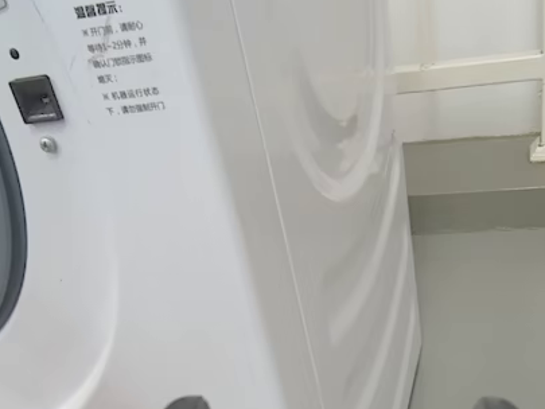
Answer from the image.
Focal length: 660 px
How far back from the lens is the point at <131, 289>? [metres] Maybe 0.34 metres.
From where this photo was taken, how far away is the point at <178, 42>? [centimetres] Around 27 centimetres.
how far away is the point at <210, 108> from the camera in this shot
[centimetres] Estimated at 29 centimetres.
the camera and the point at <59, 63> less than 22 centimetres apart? No
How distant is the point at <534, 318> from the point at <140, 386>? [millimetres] About 550 millimetres, straight-line.
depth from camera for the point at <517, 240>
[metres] About 0.92 metres.
